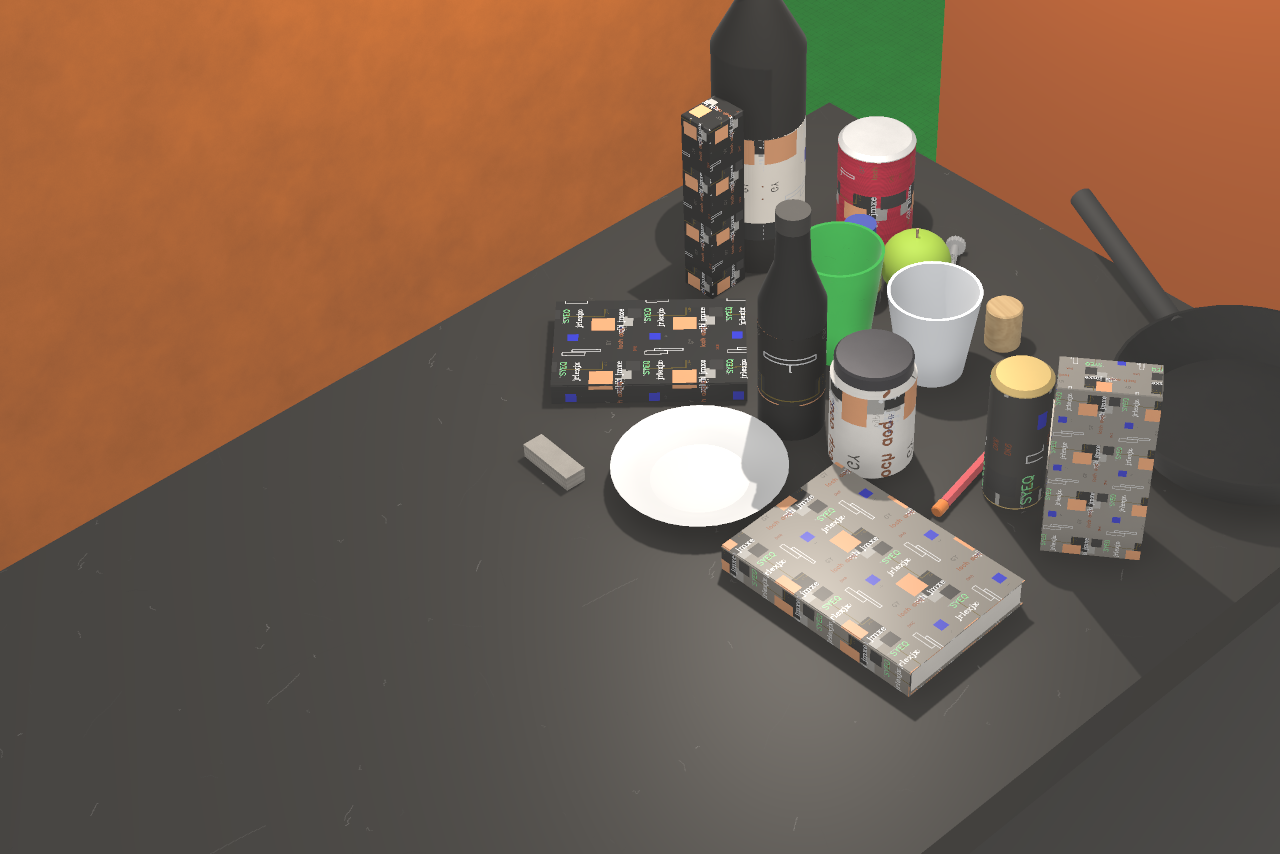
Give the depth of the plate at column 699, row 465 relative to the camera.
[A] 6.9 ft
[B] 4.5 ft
A
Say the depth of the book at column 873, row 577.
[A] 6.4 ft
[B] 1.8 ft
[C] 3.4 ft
A
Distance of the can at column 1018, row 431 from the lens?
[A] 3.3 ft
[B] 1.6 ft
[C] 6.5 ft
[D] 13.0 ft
C
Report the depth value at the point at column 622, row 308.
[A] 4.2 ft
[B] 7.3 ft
B
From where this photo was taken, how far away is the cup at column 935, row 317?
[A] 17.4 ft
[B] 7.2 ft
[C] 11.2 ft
B
